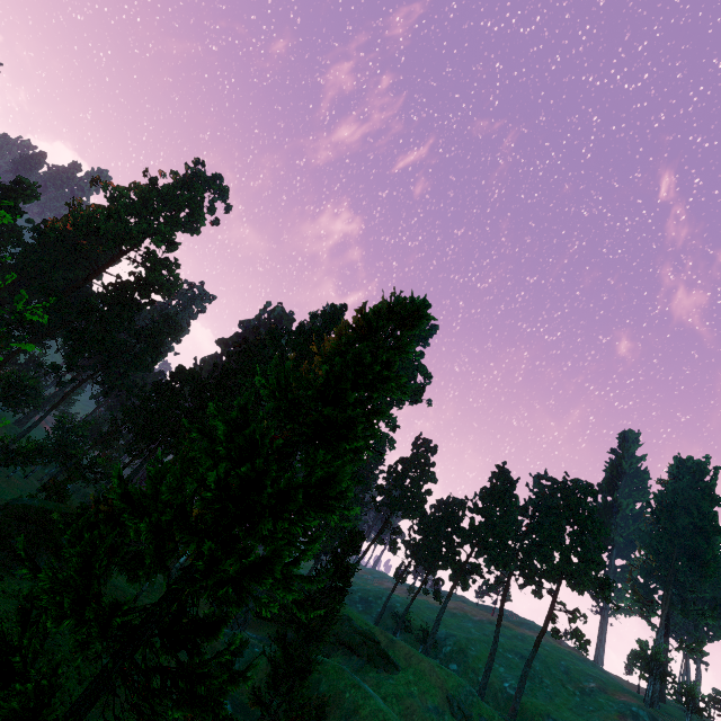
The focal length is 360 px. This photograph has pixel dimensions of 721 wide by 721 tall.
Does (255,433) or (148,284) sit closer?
(255,433)

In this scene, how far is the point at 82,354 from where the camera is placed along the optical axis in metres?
51.1

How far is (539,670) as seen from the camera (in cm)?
6106

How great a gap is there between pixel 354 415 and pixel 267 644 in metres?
46.4

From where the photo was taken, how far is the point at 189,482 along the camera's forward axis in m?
11.0

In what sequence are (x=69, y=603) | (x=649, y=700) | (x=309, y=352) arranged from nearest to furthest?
(x=69, y=603) < (x=309, y=352) < (x=649, y=700)

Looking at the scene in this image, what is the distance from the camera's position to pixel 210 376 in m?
53.4

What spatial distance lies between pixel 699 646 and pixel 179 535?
3890 inches

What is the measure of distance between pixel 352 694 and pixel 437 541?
30.6m

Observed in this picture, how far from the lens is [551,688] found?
2265 inches

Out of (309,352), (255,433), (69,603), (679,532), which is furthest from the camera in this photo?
(679,532)

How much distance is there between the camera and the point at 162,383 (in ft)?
194

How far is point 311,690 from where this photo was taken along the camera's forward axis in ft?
105

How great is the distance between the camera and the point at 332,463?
13.9 meters

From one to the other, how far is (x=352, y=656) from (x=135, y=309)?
59.4 metres

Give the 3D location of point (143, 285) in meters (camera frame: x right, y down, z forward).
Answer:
(-34.76, -12.01, 57.78)

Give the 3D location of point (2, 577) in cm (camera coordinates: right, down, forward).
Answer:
(-2431, 1474, 2450)

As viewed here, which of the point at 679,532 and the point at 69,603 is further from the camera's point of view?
the point at 679,532

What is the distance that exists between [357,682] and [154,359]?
52727 mm

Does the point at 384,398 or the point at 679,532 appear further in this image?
the point at 679,532

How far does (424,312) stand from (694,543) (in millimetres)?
88704

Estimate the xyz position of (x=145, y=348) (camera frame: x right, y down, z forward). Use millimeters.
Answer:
(-35086, -1934, 58938)

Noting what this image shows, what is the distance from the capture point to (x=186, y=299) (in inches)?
3145
